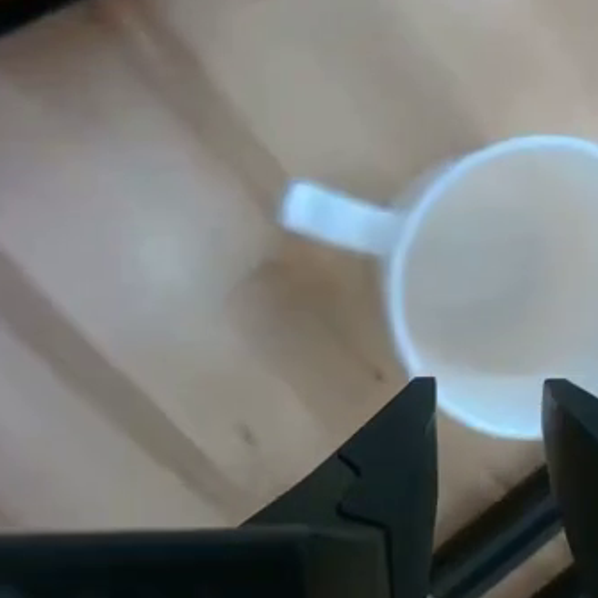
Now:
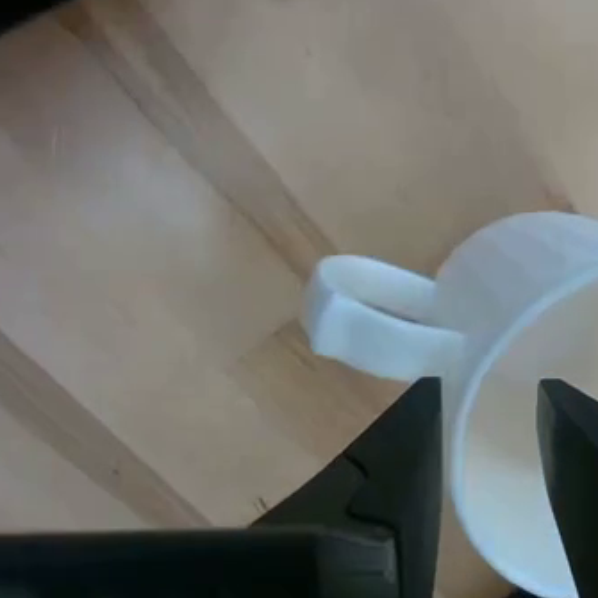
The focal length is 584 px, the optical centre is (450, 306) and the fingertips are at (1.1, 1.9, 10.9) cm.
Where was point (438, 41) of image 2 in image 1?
[389, 29]
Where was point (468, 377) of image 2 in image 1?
[394, 245]
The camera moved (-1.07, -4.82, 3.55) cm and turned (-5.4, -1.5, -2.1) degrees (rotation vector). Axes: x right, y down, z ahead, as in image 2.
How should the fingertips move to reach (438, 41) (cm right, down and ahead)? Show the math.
Match in image 1: (389, 29)
Lens distortion: small
Corrected for the turn = (389, 29) rotated by (5.4, 1.5, 2.1) degrees = (413, -43)
Shift in y = -43 - 41 = -84 px
Pixels from centre = -43 - 306 = -349 px
Depth = (focal length * move down - pixels from centre * move ahead) / shift = (584 * (-4.82) - (-349) * 3.55) / (-84) = (-2814.88 - (-1238.95)) / (-84) = -1575.93 / (-84) = 18.8 cm
Right of the camera = (x - centre x) * depth / focal length = (438 - 450) * 18.8 / 584 = -0.4 cm
Down from the camera = (y - centre y) * depth / focal length = (41 - 306) * 18.8 / 584 = -8.5 cm
From the fingertips = (right, down, depth) - fingertips = (-0.4, -8.5, 18.8) - (1.1, 1.9, 10.9) = (-1.5, -10.4, 7.9) cm
Between the fingers? no
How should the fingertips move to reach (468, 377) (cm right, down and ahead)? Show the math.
Match in image 1: (394, 245)
Lens distortion: small
Corrected for the turn = (394, 245) rotated by (5.4, 1.5, 2.1) degrees = (412, 187)
Shift in y = 187 - 377 = -190 px
Pixels from centre = 187 - 306 = -119 px
Depth = (focal length * move down - pixels from centre * move ahead) / shift = (584 * (-4.82) - (-119) * 3.55) / (-190) = (-2814.88 - (-422.45)) / (-190) = -2392.43 / (-190) = 12.6 cm
Right of the camera = (x - centre x) * depth / focal length = (468 - 450) * 12.6 / 584 = 0.4 cm
Down from the camera = (y - centre y) * depth / focal length = (377 - 306) * 12.6 / 584 = 1.5 cm
From the fingertips = (right, down, depth) - fingertips = (0.4, 1.5, 12.6) - (1.1, 1.9, 10.9) = (-0.7, -0.4, 1.7) cm
Between the fingers? no
